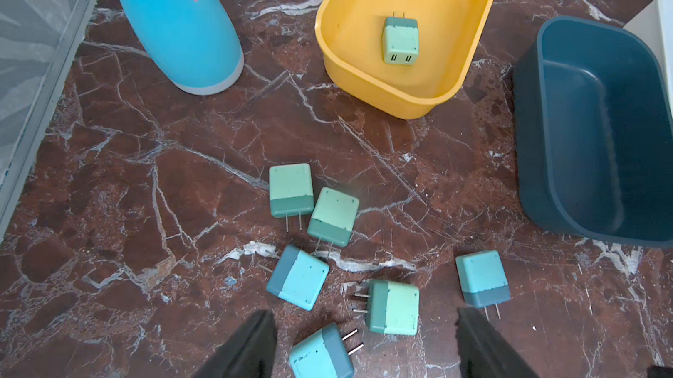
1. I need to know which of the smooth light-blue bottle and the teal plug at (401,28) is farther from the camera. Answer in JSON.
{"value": "teal plug"}
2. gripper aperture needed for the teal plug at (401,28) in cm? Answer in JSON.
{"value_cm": 4.3}
